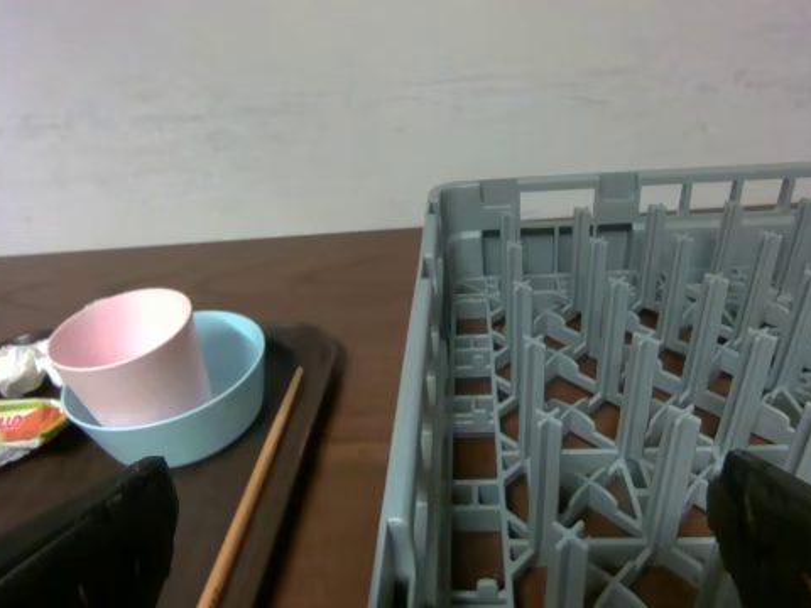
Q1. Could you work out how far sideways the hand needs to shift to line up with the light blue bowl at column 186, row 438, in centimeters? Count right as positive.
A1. -14

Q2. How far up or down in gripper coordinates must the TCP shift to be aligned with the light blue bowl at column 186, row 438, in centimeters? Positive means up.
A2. -13

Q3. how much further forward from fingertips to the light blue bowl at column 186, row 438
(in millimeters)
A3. 176

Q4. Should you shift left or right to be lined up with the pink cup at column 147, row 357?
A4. left

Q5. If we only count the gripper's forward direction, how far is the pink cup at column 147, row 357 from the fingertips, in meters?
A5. 0.17

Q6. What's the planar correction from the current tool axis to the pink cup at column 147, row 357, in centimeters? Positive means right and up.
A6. (-15, -7)

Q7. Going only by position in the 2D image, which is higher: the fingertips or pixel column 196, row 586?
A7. the fingertips

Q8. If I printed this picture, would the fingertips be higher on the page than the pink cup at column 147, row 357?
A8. no

